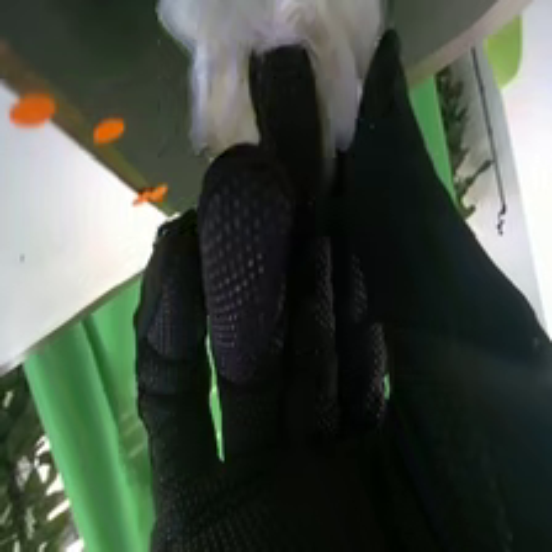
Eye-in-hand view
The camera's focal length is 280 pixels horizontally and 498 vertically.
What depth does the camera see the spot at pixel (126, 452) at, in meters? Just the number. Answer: 1.229
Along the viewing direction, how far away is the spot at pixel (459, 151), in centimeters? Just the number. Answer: 234.4
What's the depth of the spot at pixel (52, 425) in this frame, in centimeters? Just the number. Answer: 116.2
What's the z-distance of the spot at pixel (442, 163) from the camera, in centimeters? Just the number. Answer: 138.8
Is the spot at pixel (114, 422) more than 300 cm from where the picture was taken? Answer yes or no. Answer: no
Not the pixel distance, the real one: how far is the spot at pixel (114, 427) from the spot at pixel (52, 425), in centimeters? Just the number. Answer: 23.5
